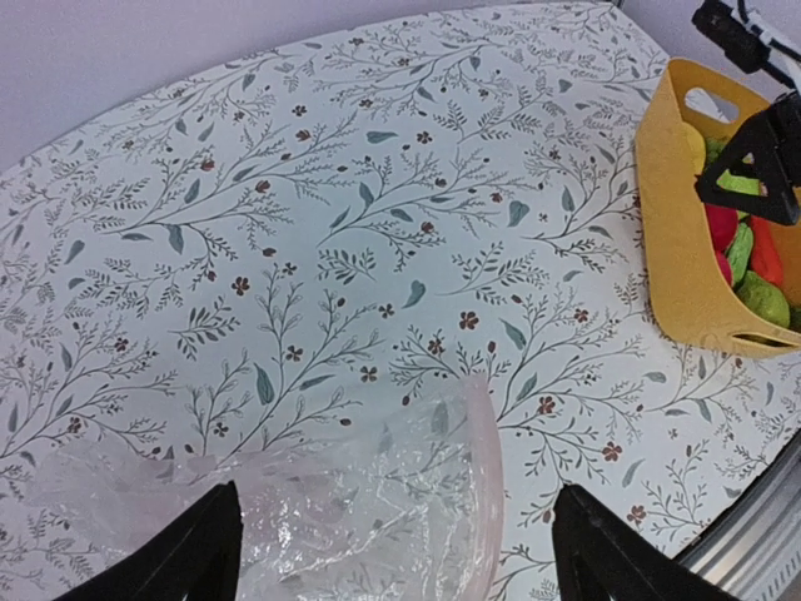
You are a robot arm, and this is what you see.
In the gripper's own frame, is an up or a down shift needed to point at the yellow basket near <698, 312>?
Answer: down
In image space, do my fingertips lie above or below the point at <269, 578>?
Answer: above
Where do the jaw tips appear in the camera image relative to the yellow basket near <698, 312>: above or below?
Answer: below
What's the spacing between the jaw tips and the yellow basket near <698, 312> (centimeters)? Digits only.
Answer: 32.1
